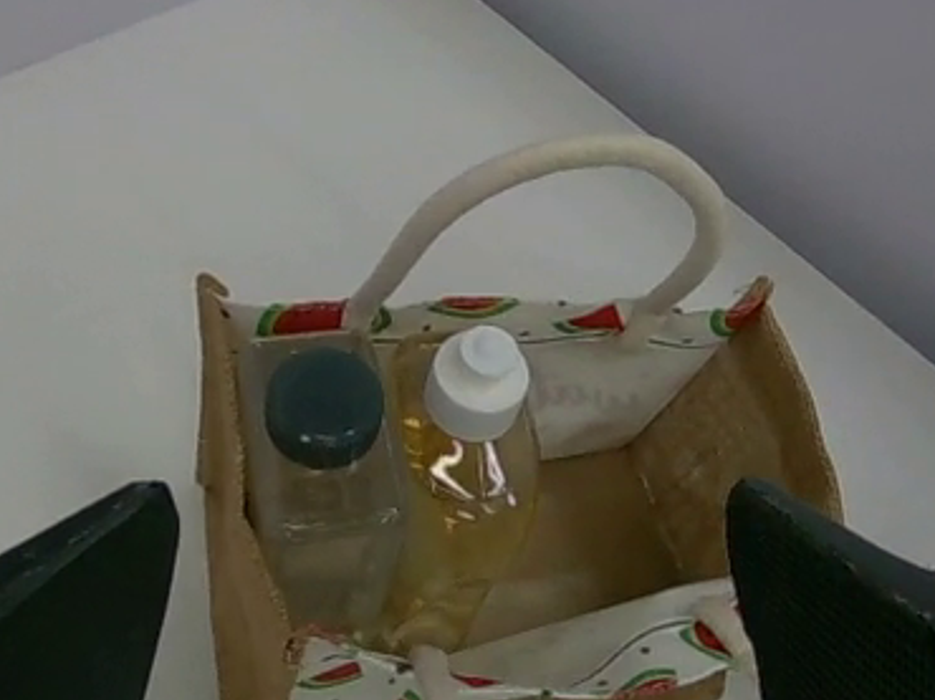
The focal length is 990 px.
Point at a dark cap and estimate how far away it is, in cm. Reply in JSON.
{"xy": [324, 395], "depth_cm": 29.6}
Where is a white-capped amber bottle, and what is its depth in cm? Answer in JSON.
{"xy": [468, 446], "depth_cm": 31.5}
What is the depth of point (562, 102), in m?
0.66
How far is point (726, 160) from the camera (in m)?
0.65
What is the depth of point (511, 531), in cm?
33.4
